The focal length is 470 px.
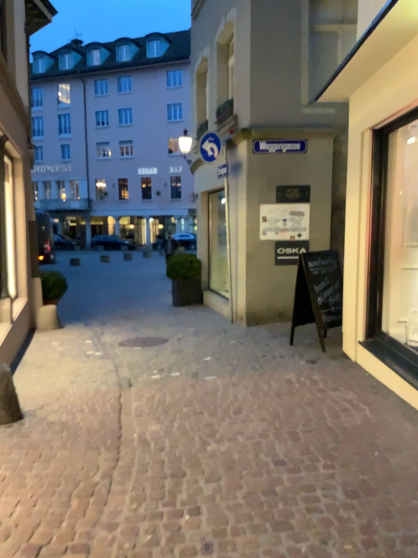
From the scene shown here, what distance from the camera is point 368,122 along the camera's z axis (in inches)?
179

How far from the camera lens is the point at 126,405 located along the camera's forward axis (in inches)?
161

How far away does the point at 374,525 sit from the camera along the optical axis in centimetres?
223

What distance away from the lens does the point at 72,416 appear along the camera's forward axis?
3822 millimetres

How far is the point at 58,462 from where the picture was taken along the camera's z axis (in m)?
2.99

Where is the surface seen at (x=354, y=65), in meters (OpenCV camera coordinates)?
(1.35, -1.91, 4.29)

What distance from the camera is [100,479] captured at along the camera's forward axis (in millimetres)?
2781

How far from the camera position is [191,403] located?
13.5ft

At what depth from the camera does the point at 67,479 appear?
2.77 meters

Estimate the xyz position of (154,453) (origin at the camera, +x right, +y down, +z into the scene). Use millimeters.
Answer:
(-359, 1209, 3131)

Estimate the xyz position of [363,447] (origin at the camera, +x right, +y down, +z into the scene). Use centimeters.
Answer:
(103, 115, 309)

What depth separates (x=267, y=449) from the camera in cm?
312

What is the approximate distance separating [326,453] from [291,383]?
61.8 inches

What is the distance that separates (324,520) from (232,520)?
45cm

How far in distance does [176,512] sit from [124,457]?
0.77 m
